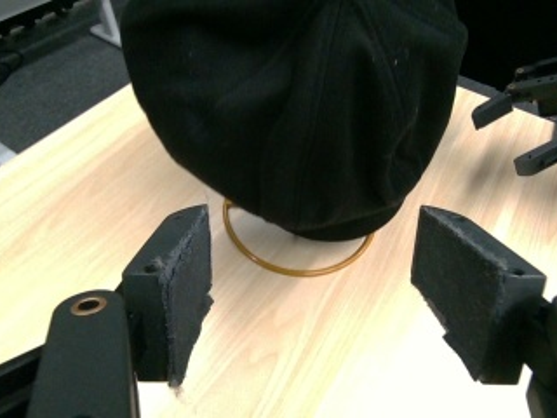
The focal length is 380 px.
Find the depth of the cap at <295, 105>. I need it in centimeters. 19.1 cm
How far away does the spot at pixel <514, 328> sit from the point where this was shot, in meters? 0.070 m
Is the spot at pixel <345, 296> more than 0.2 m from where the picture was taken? yep
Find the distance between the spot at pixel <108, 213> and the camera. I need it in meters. 0.387 m
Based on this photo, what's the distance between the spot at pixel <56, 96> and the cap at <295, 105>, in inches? 64.2 in
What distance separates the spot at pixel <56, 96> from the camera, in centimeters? 149.8 cm
